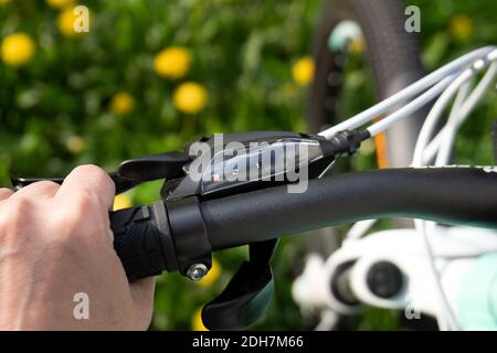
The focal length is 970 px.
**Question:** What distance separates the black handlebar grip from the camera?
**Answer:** 17.0 in.

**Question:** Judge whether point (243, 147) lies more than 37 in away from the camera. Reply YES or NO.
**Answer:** NO.

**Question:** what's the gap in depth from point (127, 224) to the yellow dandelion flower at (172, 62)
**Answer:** 24.3 in.

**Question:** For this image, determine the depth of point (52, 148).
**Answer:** 41.7 in.

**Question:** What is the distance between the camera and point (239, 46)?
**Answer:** 46.1 in.

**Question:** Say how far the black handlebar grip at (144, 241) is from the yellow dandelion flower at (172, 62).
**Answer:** 25.1 in.

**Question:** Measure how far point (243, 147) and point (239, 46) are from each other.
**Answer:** 29.1 in.

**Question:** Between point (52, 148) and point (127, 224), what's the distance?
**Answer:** 25.5 in.

